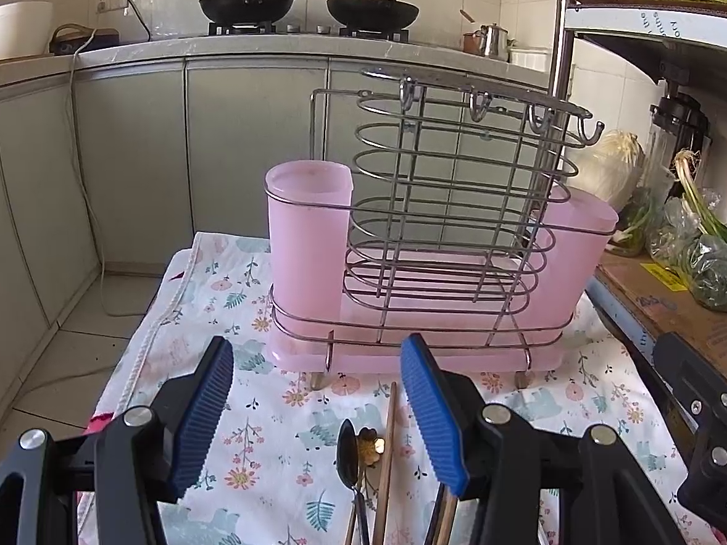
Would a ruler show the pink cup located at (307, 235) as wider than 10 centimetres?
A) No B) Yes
A) No
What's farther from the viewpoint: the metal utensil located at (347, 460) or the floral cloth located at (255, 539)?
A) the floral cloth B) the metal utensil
B) the metal utensil
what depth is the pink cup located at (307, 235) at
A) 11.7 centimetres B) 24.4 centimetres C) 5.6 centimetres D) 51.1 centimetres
B) 24.4 centimetres
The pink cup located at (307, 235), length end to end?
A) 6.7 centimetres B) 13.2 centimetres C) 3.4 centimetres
B) 13.2 centimetres
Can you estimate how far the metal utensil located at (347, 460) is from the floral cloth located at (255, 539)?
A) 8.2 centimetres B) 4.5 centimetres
A) 8.2 centimetres
